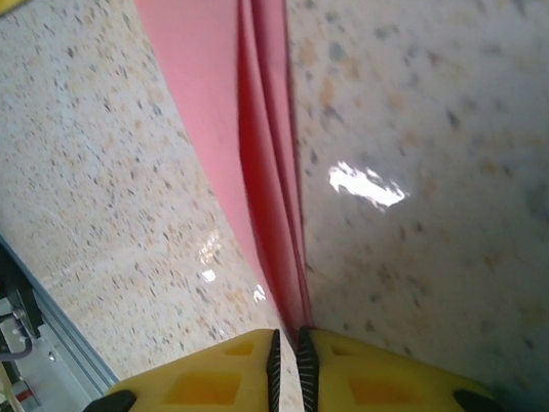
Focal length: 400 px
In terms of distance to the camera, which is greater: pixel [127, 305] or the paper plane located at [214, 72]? pixel [127, 305]
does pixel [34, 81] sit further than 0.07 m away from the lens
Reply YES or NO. YES
